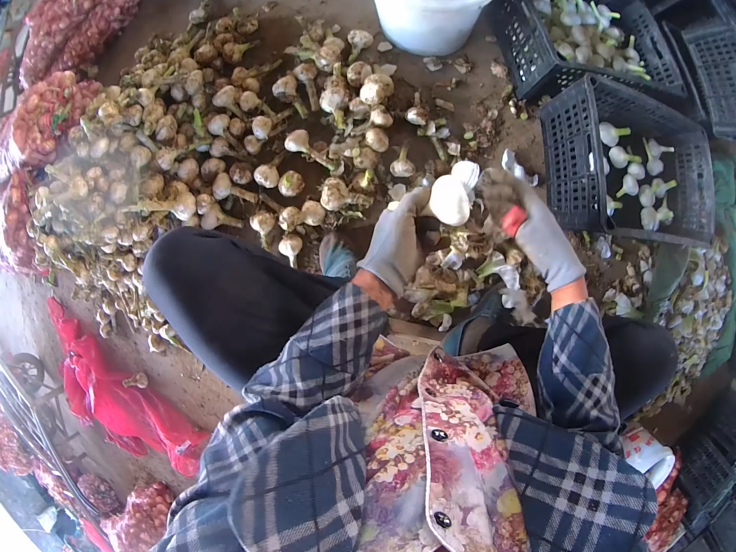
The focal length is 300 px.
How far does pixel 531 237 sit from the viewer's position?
0.311 m

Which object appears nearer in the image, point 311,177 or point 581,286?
point 581,286

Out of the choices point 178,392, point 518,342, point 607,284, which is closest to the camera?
point 518,342

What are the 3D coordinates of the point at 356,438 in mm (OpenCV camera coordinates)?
(-9, 133, 223)

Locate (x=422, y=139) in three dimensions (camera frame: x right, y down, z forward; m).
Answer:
(0.122, -0.307, 0.626)

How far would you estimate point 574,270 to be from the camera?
11.52 inches

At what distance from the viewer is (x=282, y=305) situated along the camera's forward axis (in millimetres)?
391

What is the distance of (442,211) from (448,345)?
356mm

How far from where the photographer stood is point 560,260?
296mm

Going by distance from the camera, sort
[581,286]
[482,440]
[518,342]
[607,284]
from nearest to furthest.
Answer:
[482,440], [581,286], [518,342], [607,284]

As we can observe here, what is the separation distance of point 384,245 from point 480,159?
1.425ft

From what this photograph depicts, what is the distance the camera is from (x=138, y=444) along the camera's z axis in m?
1.011

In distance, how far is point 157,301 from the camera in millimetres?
310

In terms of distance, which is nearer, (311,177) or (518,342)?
(518,342)

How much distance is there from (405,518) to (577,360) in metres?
0.258

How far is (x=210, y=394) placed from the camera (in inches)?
33.63

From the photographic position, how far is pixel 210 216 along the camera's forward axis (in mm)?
645

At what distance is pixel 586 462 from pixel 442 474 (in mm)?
113

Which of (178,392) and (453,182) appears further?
(178,392)

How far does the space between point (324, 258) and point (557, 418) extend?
0.540m

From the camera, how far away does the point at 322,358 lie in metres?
0.314

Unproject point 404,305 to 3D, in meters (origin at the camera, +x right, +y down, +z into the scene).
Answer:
(0.081, 0.067, 0.679)

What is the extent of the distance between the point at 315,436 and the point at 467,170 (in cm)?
30.0
